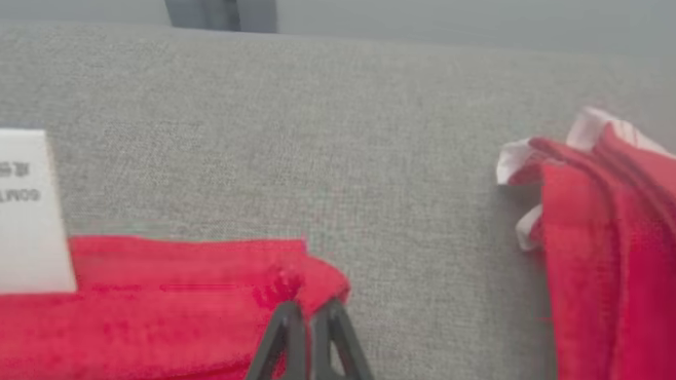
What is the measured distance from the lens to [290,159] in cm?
20.1

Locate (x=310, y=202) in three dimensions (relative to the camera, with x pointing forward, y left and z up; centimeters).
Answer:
(18.4, 1.0, -0.5)

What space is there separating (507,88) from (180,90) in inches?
5.72

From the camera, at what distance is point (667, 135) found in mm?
207

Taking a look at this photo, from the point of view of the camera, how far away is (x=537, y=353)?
0.144 m

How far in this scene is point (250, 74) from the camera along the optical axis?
24.7 centimetres

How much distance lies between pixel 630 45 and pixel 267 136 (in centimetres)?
42.4

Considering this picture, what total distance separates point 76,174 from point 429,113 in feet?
0.477

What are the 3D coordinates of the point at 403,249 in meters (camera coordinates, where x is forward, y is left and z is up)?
(0.170, -0.022, -0.020)

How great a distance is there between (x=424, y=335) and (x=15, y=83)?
23.3cm

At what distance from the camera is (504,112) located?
0.218m

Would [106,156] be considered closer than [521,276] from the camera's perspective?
No

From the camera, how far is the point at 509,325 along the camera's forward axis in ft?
0.494

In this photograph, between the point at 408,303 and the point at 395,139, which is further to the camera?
the point at 395,139

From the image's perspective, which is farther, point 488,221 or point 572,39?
point 572,39

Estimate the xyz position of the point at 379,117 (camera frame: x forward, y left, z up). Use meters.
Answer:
(0.219, -0.017, 0.029)

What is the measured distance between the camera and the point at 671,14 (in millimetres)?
475

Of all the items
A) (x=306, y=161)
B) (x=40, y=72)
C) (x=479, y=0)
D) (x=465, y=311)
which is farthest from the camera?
(x=479, y=0)

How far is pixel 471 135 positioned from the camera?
0.209 meters

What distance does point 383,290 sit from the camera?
159mm

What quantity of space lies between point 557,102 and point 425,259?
10.1cm

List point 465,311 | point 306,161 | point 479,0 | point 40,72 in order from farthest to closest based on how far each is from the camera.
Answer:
point 479,0
point 40,72
point 306,161
point 465,311

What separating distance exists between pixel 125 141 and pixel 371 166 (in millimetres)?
104
